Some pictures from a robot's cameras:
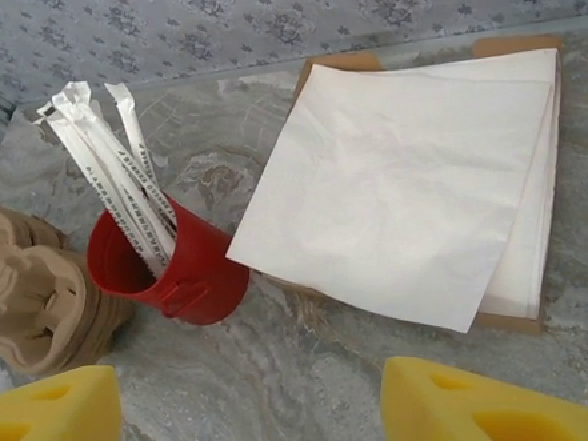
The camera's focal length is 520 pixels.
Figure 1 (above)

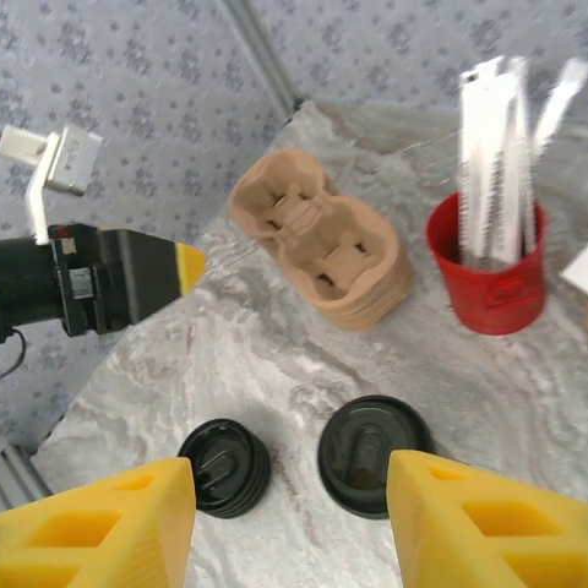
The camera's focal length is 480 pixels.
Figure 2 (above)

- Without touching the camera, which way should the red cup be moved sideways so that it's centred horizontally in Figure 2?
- left
